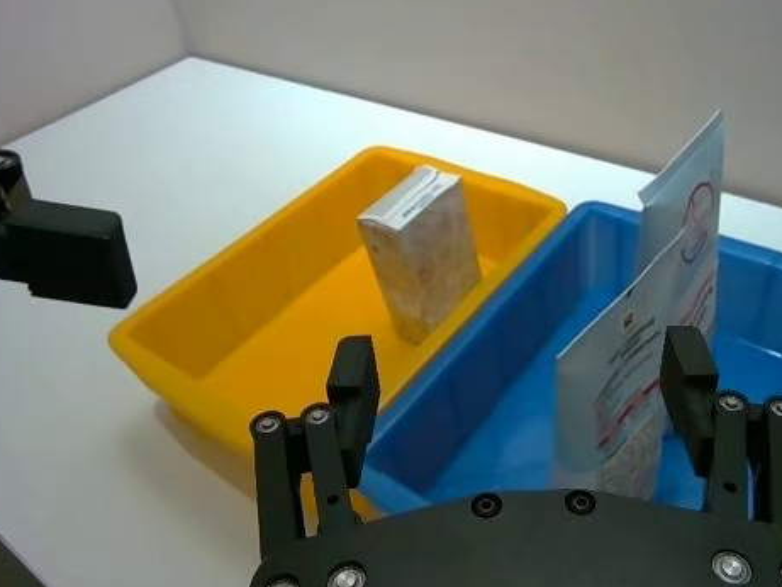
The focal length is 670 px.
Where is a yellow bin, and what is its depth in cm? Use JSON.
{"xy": [236, 343], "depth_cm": 45.7}
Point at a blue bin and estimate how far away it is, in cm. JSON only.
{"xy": [469, 431], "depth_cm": 38.0}
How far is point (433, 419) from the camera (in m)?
0.344
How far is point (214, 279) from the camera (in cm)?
43.6
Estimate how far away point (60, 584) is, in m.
0.350
